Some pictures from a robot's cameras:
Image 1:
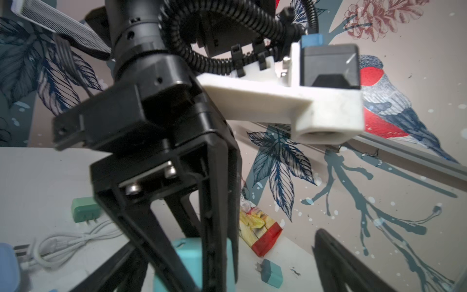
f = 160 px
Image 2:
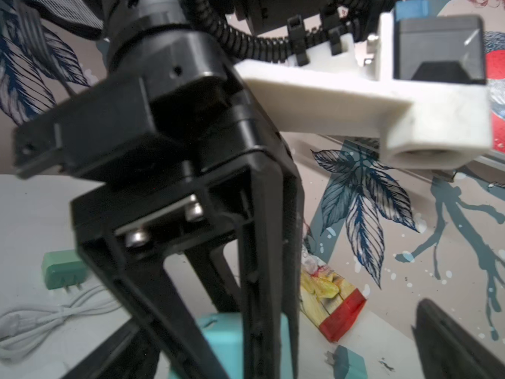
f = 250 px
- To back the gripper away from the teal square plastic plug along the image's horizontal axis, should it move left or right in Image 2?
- right
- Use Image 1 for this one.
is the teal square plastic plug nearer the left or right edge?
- left
